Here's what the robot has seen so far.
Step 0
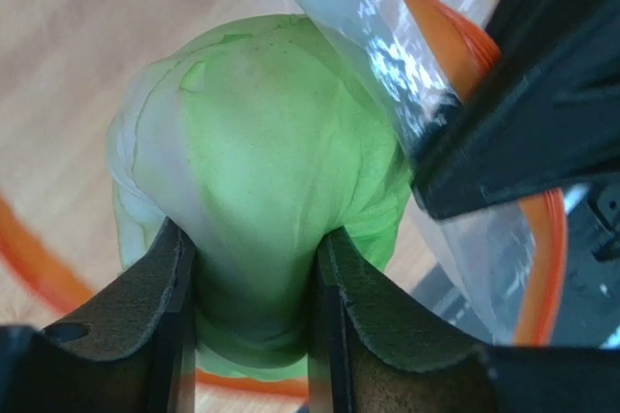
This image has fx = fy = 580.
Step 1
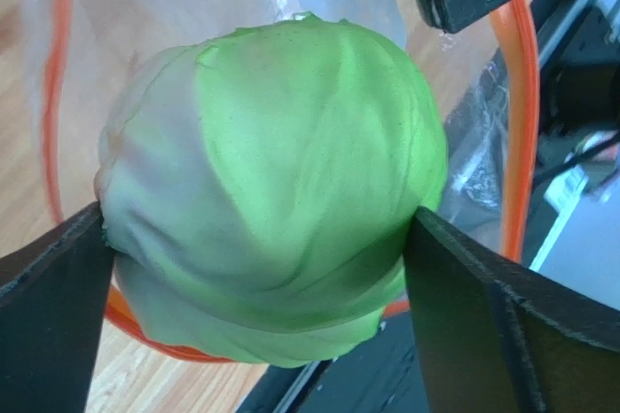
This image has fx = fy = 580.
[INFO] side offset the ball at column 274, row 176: right 0.3 centimeters
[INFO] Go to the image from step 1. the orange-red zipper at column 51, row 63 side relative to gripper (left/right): left
